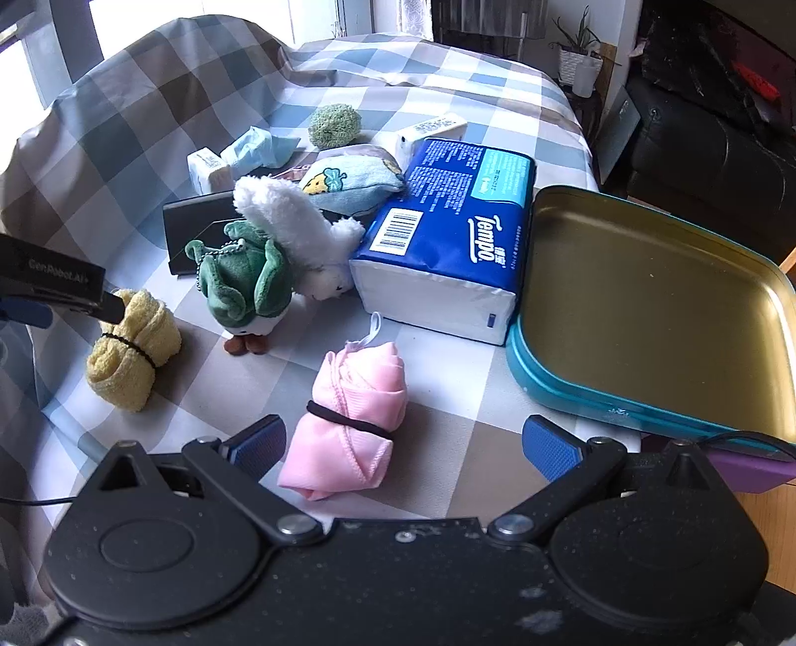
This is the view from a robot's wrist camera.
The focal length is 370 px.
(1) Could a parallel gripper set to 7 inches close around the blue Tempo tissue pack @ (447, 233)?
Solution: yes
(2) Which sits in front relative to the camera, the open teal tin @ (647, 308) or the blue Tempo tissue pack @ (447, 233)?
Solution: the blue Tempo tissue pack
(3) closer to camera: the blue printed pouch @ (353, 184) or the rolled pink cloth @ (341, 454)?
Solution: the rolled pink cloth
